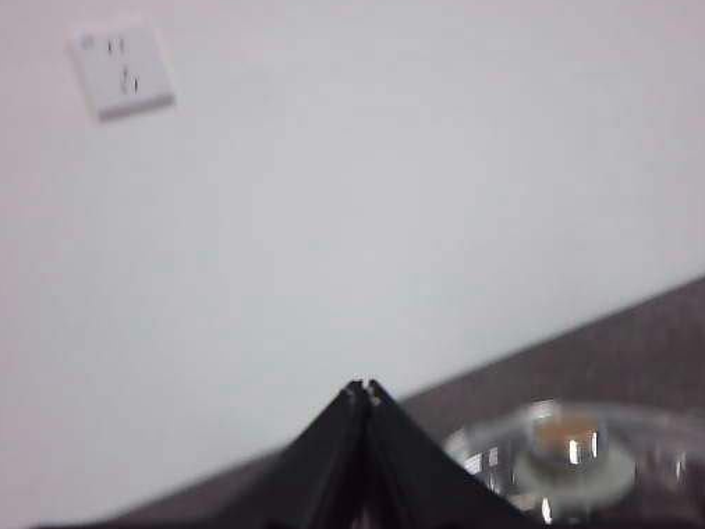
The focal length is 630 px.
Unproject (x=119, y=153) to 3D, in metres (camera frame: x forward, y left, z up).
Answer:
(0.706, 0.257, 0.122)

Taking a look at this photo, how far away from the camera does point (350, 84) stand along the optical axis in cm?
76.7

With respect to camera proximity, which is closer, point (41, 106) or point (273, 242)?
point (41, 106)

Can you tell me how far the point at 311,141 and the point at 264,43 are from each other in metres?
0.12

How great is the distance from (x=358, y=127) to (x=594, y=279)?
17.06 inches

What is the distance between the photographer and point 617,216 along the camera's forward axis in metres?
0.93

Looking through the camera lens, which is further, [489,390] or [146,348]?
[489,390]

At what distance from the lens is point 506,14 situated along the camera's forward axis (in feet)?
2.64

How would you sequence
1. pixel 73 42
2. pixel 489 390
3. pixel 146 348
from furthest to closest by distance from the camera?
pixel 489 390
pixel 146 348
pixel 73 42

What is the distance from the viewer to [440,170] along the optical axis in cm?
82.6

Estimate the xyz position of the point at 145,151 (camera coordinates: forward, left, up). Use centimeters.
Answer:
(71.3, 23.0, 12.7)

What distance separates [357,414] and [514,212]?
0.80 meters

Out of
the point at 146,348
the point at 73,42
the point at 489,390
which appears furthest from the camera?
the point at 489,390

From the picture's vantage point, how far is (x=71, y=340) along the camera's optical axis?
73.2 centimetres

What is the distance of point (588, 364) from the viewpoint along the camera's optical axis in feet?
2.71

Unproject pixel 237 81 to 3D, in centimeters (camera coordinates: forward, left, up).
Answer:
(72.6, 13.0, 20.8)

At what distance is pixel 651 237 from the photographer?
3.128ft

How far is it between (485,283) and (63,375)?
551 millimetres

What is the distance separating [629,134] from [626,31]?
13.8cm

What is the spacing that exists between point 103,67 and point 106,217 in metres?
0.16

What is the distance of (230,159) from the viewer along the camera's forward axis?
2.441ft

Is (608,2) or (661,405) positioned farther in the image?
(608,2)

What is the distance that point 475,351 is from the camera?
907 mm
